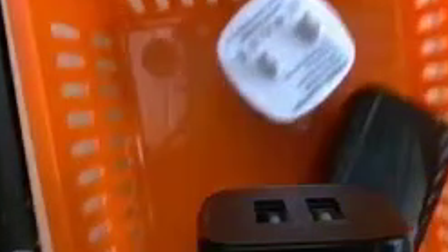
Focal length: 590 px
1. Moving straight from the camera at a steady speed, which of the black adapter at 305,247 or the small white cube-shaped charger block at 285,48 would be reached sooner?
The black adapter.
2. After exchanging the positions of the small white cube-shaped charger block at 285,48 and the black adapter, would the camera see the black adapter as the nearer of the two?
No.
